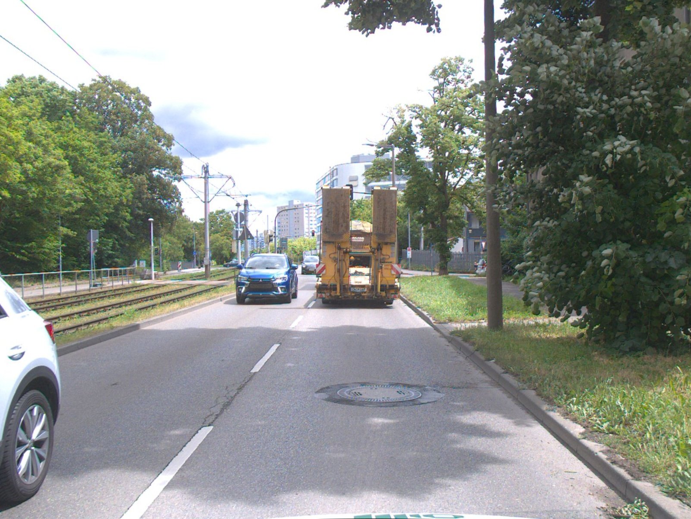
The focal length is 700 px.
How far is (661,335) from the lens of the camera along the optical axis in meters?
8.92

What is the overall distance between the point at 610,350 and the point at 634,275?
1.03 m

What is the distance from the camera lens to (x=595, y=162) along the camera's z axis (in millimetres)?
8984

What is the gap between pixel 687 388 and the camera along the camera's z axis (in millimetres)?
6757

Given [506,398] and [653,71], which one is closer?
[506,398]

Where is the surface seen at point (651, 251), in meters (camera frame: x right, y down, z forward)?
(3.92, -0.10, 8.80)

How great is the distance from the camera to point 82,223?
181ft

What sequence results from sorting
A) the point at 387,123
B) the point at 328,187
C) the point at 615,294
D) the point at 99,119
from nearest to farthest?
the point at 615,294 → the point at 328,187 → the point at 387,123 → the point at 99,119

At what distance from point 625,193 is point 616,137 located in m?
0.81

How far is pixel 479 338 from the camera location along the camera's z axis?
36.6ft

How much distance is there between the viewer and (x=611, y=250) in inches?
335

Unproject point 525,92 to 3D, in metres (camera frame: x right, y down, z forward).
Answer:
(2.55, -2.24, 9.74)

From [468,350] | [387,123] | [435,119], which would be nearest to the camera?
[468,350]

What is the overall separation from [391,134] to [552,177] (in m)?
35.1

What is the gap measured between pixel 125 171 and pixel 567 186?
65027mm

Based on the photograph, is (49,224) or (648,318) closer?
(648,318)

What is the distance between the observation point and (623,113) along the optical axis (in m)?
8.87

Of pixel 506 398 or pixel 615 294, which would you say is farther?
pixel 615 294

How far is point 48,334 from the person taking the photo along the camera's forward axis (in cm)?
473

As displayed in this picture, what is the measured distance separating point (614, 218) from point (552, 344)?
1.90 metres

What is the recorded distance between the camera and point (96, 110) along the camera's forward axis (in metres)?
63.9

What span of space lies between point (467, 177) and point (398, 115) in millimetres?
5779

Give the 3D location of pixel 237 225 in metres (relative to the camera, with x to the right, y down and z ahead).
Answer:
(-5.76, -1.75, 37.60)
